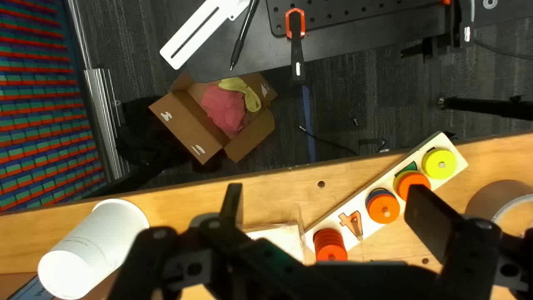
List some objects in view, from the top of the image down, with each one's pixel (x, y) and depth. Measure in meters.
1. black pen: [249, 16]; 0.465 m
2. orange black clamp: [295, 19]; 0.450 m
3. yellow cloth: [253, 103]; 1.160 m
4. pink cloth: [226, 108]; 1.212 m
5. cardboard box: [180, 110]; 1.073 m
6. wooden number stacking puzzle: [436, 160]; 0.351 m
7. yellow wooden ring: [437, 163]; 0.352 m
8. tape roll: [508, 203]; 0.334 m
9. orange wooden ring: [382, 208]; 0.358 m
10. orange wooden number four: [353, 222]; 0.388 m
11. white paper cup: [95, 248]; 0.339 m

